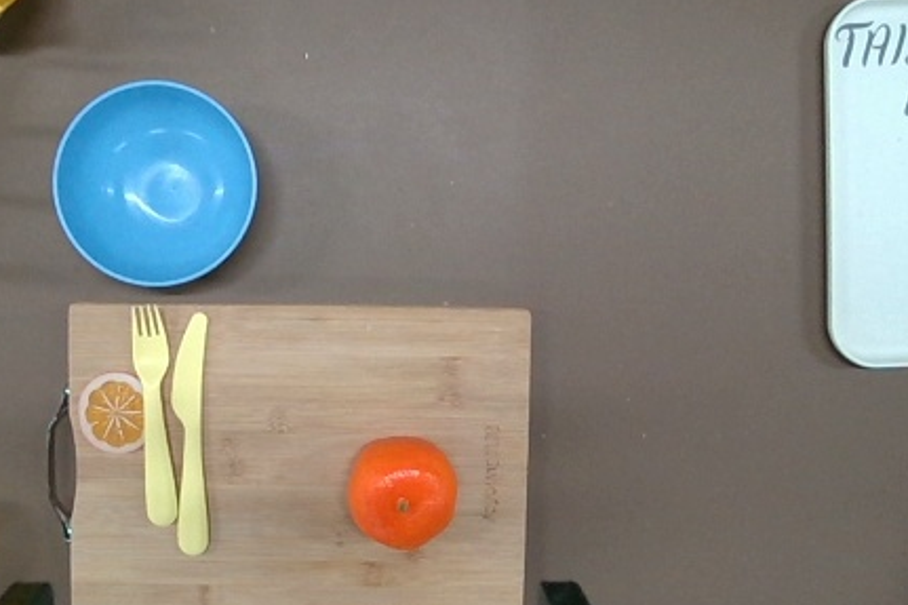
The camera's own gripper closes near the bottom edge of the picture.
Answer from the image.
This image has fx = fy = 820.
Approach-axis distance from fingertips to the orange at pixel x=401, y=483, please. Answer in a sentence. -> Counting only the direction the gripper points, the orange at pixel x=401, y=483 is ahead of the jaw tips by 356 mm.
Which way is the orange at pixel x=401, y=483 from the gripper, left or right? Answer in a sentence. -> Relative to the end effector, the orange at pixel x=401, y=483 falls on the right.
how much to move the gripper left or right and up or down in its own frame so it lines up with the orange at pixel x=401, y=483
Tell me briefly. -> Shift 43 mm right and 93 mm down.
